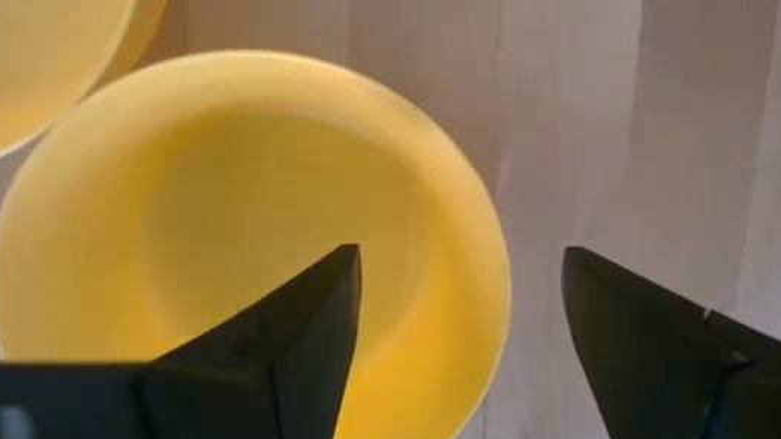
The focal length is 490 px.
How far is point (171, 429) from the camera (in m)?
0.038
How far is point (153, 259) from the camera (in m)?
0.158
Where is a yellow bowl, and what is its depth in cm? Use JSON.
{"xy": [245, 159], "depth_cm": 15.6}
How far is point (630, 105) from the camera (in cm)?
16.4
